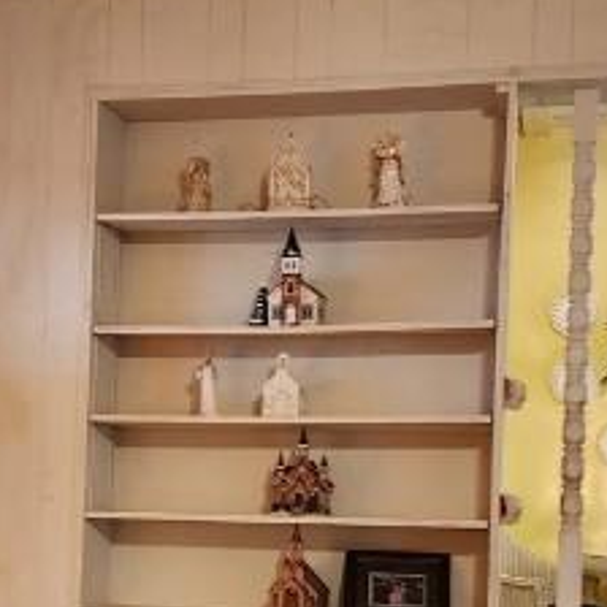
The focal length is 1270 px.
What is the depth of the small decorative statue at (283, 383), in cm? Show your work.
Edge pixels: (283, 352), (280, 422)
True size ~ 21.7 cm
Apparent size = sqrt((283 - 280)**2 + (422 - 352)**2) = 70 px
Depth = focal length * true size / apparent size = 1270 * 21.7 / 70 = 393.7 cm
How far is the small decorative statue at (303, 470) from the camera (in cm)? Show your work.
Edge pixels: (302, 431), (302, 517)
True size ~ 26.2 cm
Apparent size = 517 - 431 = 86 px
Depth = focal length * true size / apparent size = 1270 * 26.2 / 86 = 386.9 cm
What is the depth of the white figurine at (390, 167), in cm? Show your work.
Edge pixels: (389, 135), (389, 209)
True size ~ 22.4 cm
Apparent size = 209 - 135 = 74 px
Depth = focal length * true size / apparent size = 1270 * 22.4 / 74 = 384.4 cm
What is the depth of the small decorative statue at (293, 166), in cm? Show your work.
Edge pixels: (290, 128), (290, 214)
True size ~ 26.4 cm
Apparent size = 214 - 128 = 86 px
Depth = focal length * true size / apparent size = 1270 * 26.4 / 86 = 389.9 cm
